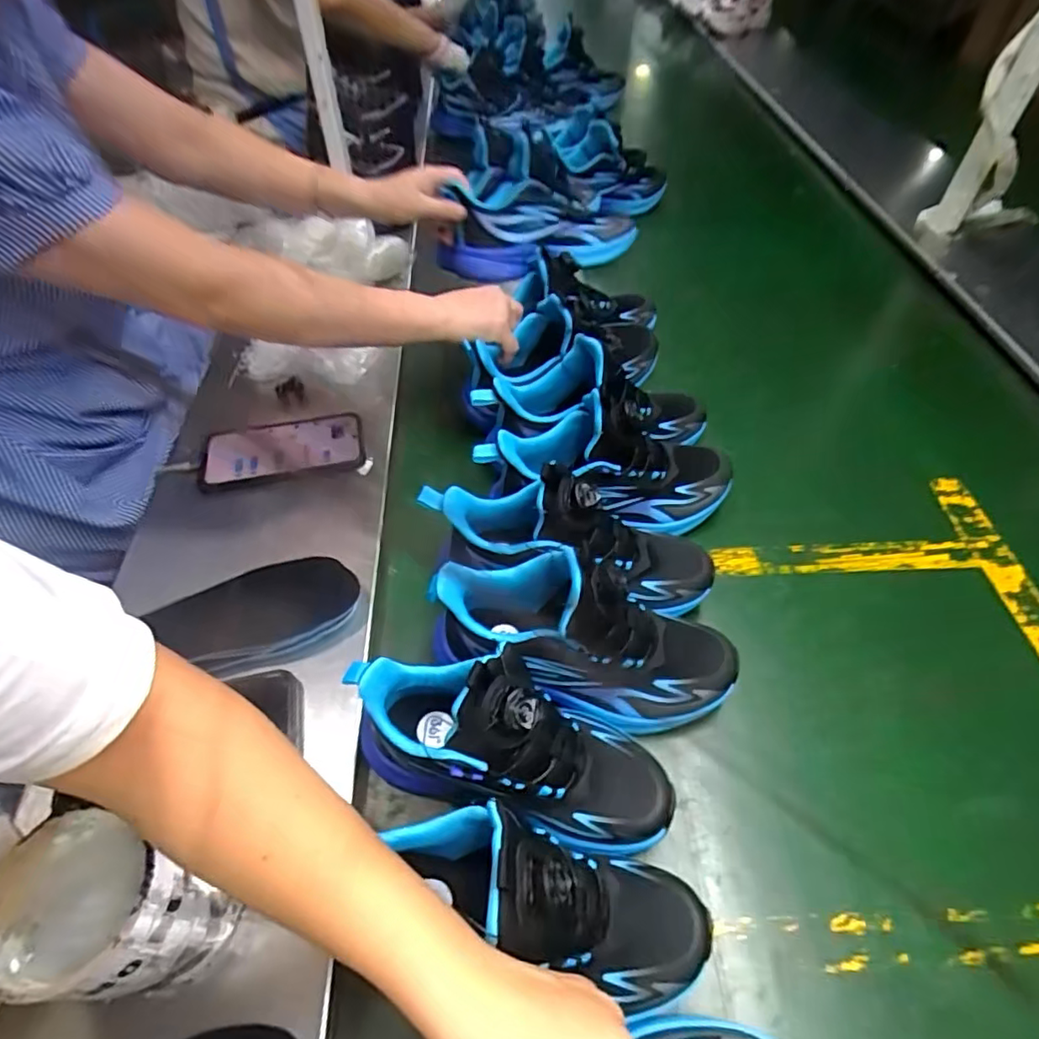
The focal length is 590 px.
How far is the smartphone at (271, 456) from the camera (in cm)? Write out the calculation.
Edges: (199, 464), (362, 439)
Physical span across the line of sight ~ 17.2 cm
Span in pixels = sqrt((362 - 199)**2 + (464 - 439)**2) = 165 px
Distance = focal length * physical span / span in pixels = 590 * 17.2 / 165 = 61.5 cm
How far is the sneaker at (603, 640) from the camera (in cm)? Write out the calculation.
Edges: (433, 577), (727, 697)
Physical span across the line of sight ~ 23.1 cm
Span in pixels = sqrt((727 - 433)**2 + (697 - 577)**2) = 318 px
Distance = focal length * physical span / span in pixels = 590 * 23.1 / 318 = 42.9 cm
